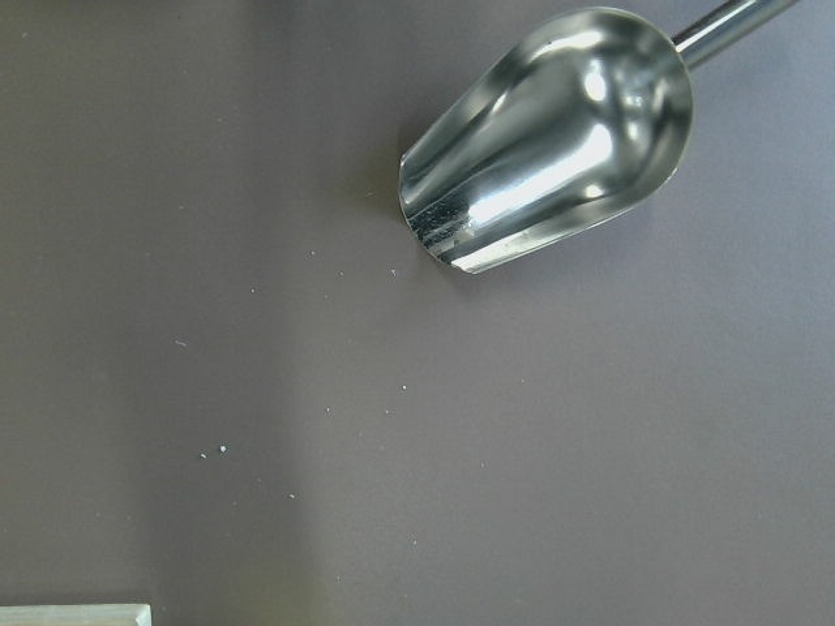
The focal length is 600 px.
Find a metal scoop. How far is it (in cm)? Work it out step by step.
Pixel: (548, 138)
Edge pixels: (529, 35), (664, 183)
Size in the image = √((664 − 529)² + (183 − 35)²) = 200 px
Real size ≈ 9.8 cm
Distance from the camera = focal length × real size / size in the image = 600 × 9.8 / 200 = 29.4 cm
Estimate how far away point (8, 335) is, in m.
0.31
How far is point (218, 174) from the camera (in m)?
0.32
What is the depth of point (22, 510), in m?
0.32
